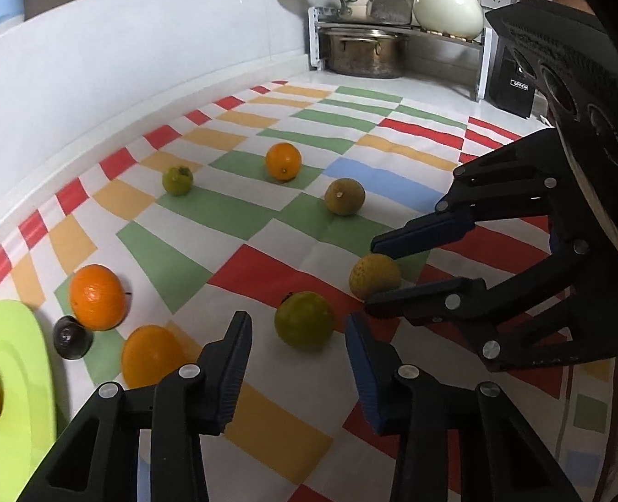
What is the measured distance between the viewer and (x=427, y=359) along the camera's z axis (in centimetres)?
12.7

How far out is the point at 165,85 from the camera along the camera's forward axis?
324 mm

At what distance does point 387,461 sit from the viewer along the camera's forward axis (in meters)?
0.09

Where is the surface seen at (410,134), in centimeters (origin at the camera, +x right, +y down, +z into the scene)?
(12.3, -13.9, 30.4)

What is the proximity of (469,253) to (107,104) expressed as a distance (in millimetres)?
428

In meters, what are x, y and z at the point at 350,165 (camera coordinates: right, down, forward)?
(0.039, -0.080, 0.253)

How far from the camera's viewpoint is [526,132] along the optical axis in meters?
0.36

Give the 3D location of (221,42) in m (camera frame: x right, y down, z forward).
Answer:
(-0.145, -0.356, 0.367)

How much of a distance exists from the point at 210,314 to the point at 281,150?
0.478ft

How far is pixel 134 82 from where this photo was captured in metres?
0.28

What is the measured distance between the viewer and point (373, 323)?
0.473 feet

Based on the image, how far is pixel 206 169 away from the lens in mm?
262

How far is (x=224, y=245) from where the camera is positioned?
18.7 centimetres

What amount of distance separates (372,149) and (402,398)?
0.26 meters

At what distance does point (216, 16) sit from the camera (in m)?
0.33

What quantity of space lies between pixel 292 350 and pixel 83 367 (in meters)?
0.13

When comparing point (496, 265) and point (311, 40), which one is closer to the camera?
point (496, 265)

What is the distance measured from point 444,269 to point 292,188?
0.14 m

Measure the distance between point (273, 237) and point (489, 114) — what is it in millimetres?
491

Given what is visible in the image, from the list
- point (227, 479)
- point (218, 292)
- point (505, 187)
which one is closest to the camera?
point (227, 479)

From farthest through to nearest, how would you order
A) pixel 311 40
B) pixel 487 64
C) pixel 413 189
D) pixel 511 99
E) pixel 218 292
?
pixel 311 40 → pixel 511 99 → pixel 487 64 → pixel 413 189 → pixel 218 292

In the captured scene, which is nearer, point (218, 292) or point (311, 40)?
point (218, 292)

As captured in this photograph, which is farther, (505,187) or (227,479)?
(505,187)
